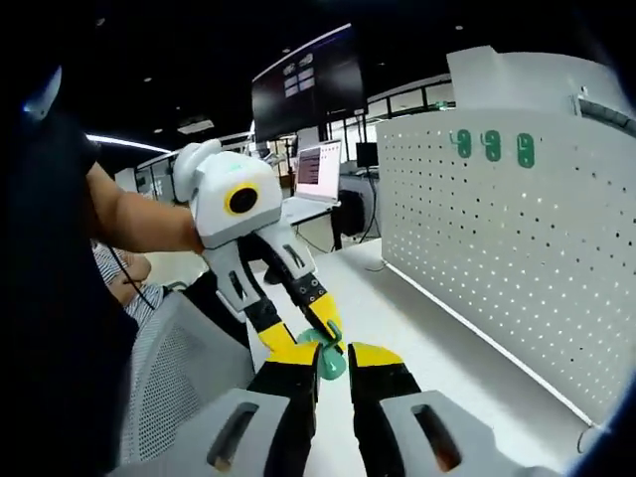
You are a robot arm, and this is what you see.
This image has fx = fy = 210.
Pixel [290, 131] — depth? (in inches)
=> 28.5 inches
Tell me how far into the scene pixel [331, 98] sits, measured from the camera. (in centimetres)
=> 54.8 centimetres
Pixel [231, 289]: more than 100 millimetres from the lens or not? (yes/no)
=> yes
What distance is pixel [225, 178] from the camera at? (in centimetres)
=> 12.2 centimetres
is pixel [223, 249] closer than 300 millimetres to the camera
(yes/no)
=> yes
